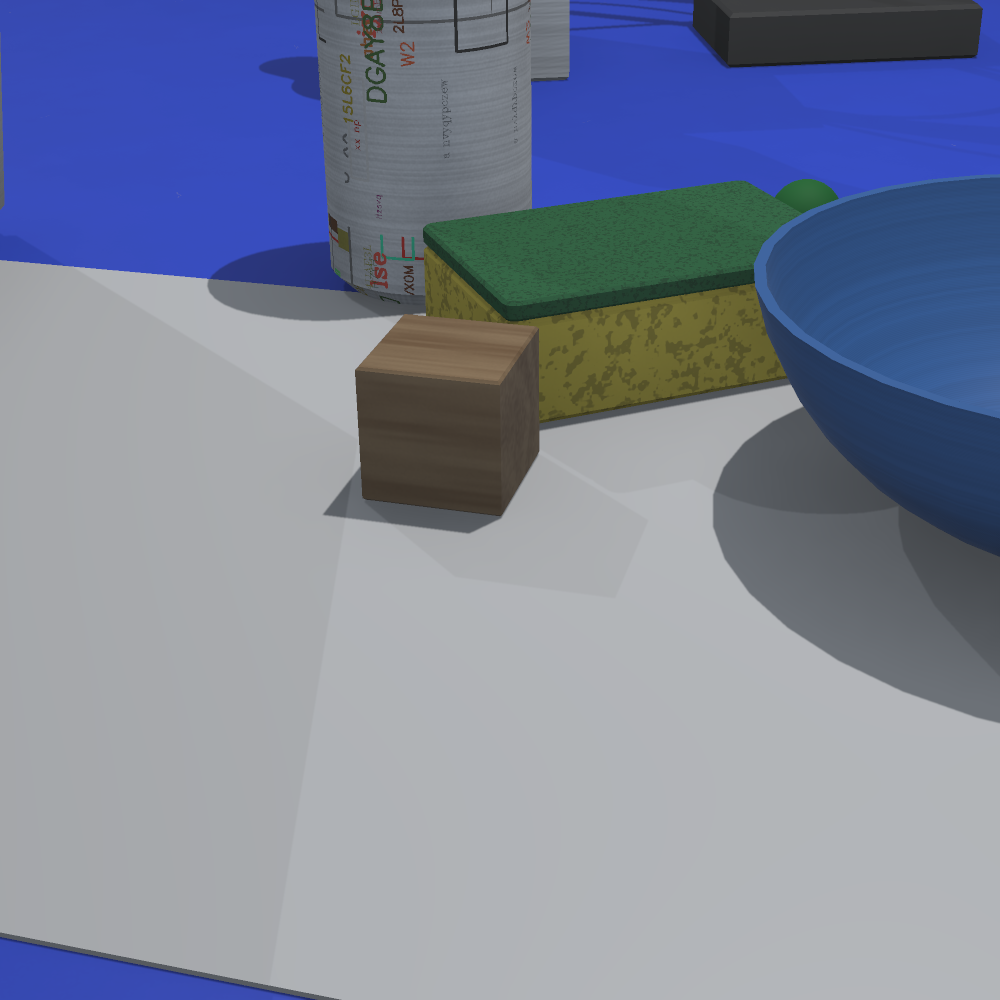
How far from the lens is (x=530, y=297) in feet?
1.552

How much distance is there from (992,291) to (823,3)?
16.22 inches

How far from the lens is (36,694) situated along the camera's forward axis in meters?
0.374

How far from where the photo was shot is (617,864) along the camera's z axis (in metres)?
0.322

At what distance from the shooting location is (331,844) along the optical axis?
1.076ft

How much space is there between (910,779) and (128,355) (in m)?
0.299

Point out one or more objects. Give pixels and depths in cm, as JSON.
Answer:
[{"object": "cube", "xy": [449, 413], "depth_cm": 43.2}]

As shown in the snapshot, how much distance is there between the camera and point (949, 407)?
0.358m

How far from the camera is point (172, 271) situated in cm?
61.0

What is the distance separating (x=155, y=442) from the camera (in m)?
0.485

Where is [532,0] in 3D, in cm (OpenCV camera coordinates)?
(1.6, -24.0, 81.9)

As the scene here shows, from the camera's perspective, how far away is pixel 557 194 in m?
0.682

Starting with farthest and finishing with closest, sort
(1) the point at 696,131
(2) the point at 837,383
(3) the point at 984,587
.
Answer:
(1) the point at 696,131 → (3) the point at 984,587 → (2) the point at 837,383

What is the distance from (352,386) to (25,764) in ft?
0.640

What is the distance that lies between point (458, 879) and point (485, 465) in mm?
142

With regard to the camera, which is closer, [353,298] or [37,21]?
[353,298]

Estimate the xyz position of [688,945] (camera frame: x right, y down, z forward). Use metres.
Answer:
(0.033, 0.079, 0.302)

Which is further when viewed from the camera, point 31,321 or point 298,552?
point 31,321
